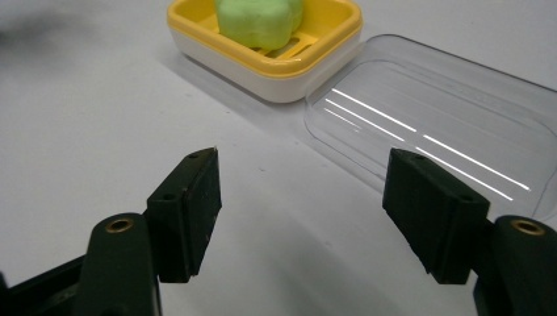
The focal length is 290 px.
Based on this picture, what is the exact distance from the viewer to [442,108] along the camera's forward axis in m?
0.182

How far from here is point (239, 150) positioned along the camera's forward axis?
0.172m

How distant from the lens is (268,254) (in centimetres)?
13.4

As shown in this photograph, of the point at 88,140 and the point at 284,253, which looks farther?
the point at 88,140

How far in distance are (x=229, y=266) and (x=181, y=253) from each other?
67 millimetres

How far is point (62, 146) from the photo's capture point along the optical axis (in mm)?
184

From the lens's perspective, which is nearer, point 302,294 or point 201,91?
point 302,294

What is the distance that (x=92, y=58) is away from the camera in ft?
0.797

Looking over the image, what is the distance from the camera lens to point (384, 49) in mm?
223

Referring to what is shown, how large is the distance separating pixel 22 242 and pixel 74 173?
4.3cm

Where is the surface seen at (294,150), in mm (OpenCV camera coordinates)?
(10, -4, 170)

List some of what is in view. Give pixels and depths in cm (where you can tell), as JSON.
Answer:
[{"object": "clear plastic lid", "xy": [434, 124]}, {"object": "green flower-shaped soap", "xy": [260, 20], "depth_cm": 18.9}]

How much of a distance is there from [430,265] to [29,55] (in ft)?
1.105

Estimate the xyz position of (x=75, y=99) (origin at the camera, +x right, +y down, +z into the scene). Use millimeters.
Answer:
(-151, -43, 212)

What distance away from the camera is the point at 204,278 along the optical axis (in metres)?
0.129

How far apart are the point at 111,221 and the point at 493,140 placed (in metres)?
0.193

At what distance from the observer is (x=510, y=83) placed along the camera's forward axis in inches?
7.53

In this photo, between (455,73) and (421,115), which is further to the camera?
(455,73)
